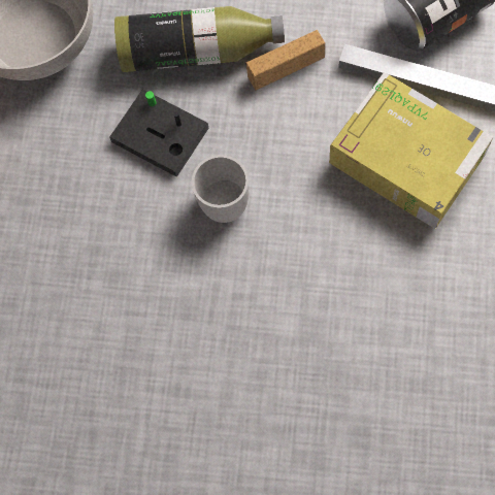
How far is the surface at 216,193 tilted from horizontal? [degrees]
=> about 0°
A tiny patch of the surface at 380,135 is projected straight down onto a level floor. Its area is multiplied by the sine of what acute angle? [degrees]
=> about 90°
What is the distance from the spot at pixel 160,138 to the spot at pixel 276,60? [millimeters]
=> about 155mm
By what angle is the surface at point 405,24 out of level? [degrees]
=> about 90°
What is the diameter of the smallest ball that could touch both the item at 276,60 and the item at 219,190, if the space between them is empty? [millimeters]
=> about 109mm
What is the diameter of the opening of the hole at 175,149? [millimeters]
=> about 15mm
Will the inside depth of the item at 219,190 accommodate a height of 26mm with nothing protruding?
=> yes
